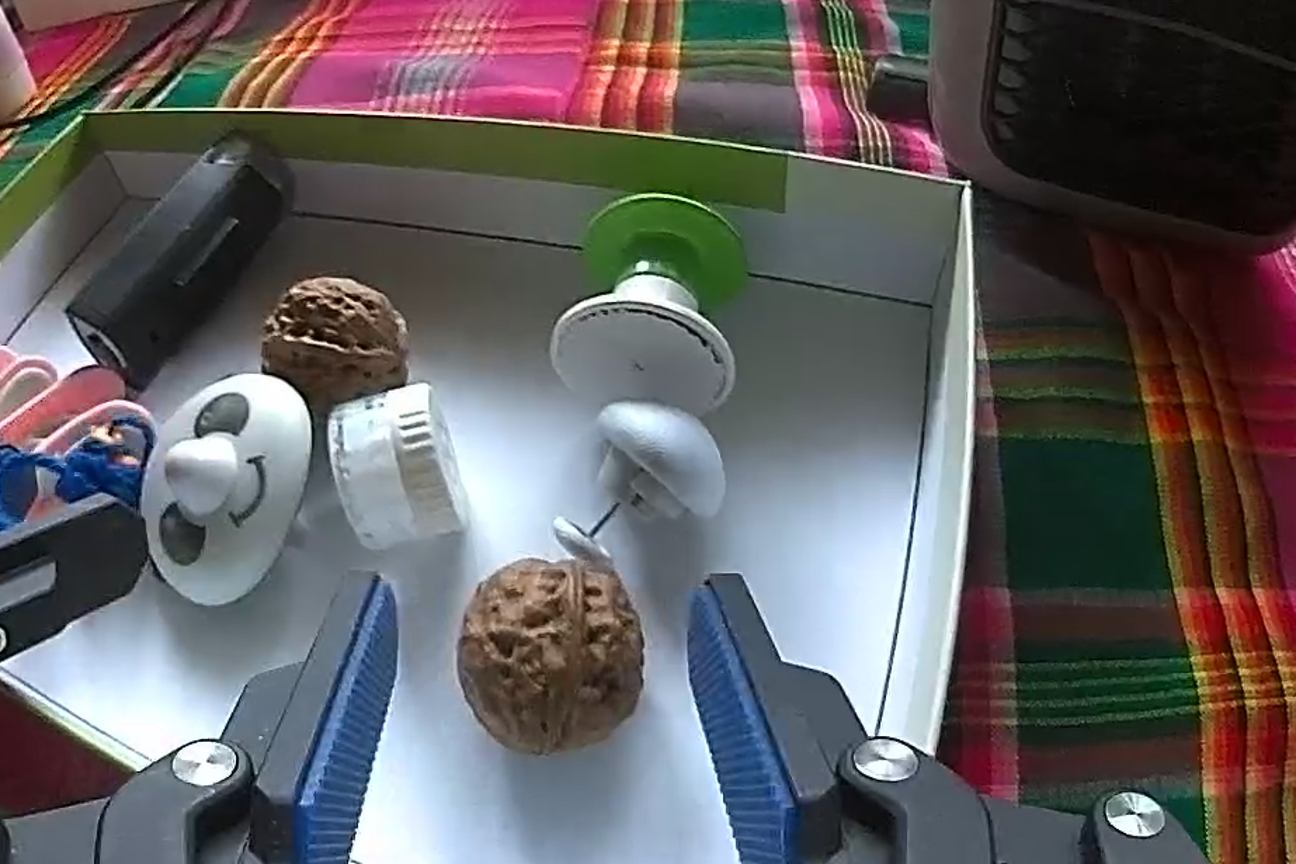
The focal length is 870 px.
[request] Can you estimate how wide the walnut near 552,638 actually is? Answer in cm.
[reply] 2.7 cm.
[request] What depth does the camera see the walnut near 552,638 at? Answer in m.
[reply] 0.119 m.
